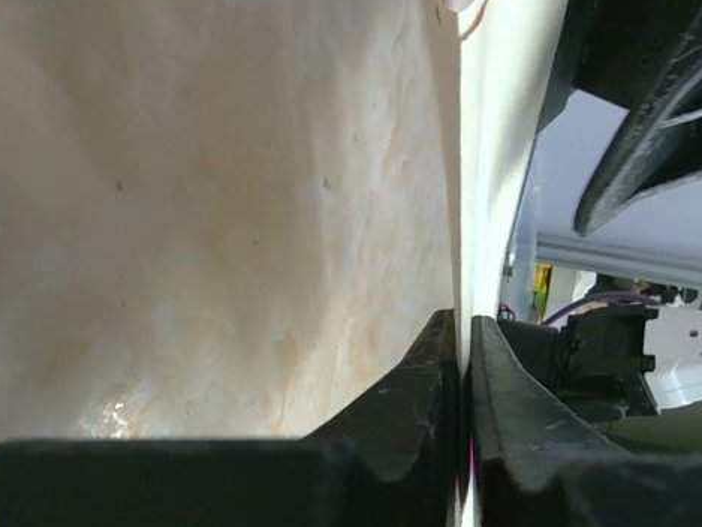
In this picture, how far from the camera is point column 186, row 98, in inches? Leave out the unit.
5.6
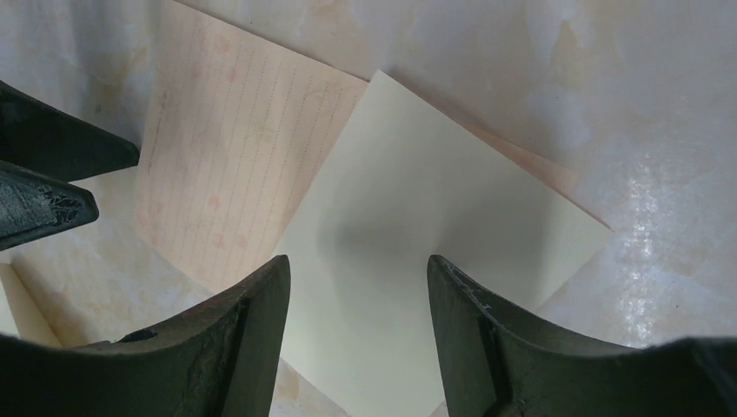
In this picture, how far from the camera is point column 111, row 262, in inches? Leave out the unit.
10.1
